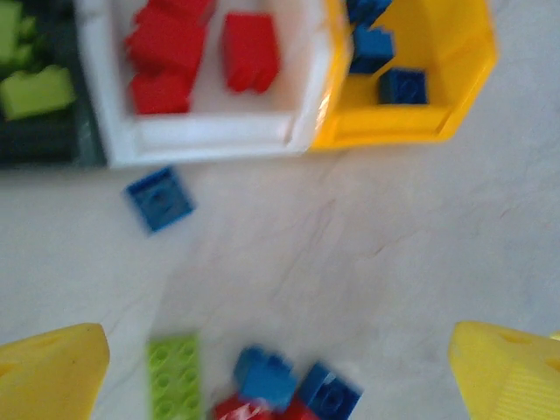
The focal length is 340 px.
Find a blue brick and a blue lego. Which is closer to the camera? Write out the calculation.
Blue brick: at (401, 85), depth ≈ 26.2 cm
Blue lego: at (160, 200), depth ≈ 20.8 cm
Comparison: 20.8 < 26.2
Closer: blue lego
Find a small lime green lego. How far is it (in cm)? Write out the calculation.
Location: (173, 365)
Edge pixels: (149, 380), (200, 376)
Size in the image = √((200 − 149)² + (380 − 376)²) = 51 px
True size ≈ 3.0 cm
Depth = focal length × true size ÷ size in the image = 340 × 3.0 ÷ 51 = 20.0 cm
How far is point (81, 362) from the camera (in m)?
0.08
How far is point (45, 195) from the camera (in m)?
0.21
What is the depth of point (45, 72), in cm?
18.5
